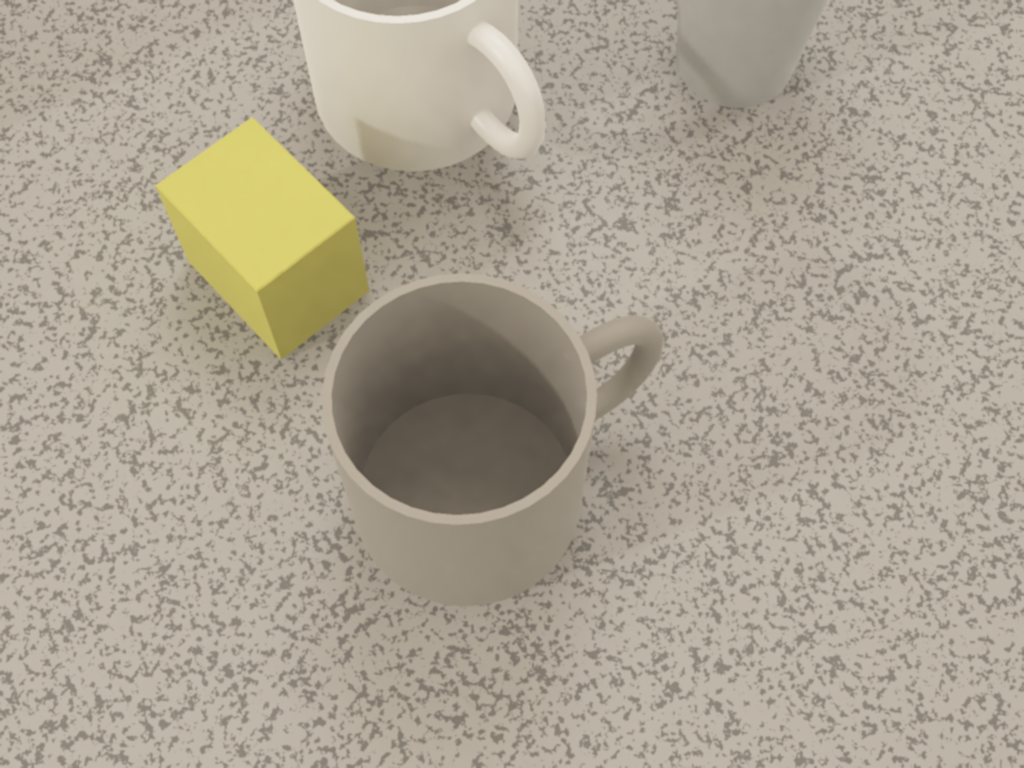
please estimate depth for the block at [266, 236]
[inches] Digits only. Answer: 18.7
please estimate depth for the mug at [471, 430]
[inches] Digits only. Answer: 19.8
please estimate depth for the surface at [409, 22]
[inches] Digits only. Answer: 18.5
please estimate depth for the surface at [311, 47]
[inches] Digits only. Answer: 20.2
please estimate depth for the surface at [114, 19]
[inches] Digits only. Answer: 23.2
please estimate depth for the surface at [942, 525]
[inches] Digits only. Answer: 19.3
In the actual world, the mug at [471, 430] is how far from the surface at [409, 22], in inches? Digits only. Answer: 6.0
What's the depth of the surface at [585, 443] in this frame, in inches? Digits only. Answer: 15.9
